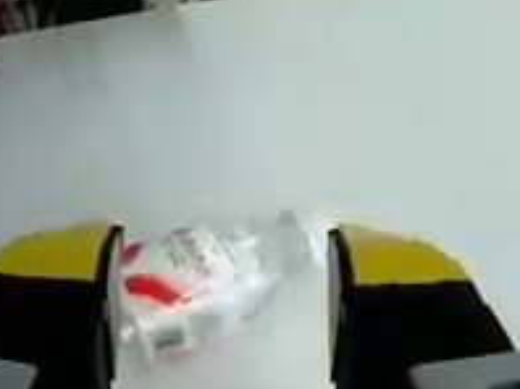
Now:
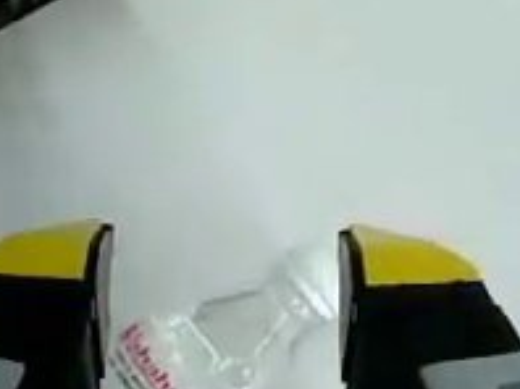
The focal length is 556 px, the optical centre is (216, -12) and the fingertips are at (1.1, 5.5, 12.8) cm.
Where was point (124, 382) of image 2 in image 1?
[168, 251]
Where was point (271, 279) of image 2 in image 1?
[278, 225]
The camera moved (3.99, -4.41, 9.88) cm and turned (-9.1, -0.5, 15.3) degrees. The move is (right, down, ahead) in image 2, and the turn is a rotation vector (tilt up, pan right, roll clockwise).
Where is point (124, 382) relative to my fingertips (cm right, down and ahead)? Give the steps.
In image 1: (168, 251)
Lens distortion: too large to triangulate
Estimated depth ≈ 14.8 cm
Right of the camera ≈ -3.0 cm
Down from the camera ≈ 13.0 cm
Offset = (right, down, depth) - fingertips = (-3.0, 13.0, 14.8) - (1.1, 5.5, 12.8) = (-4.1, 7.5, 2.0) cm
Would the fingertips close on that exact spot? no
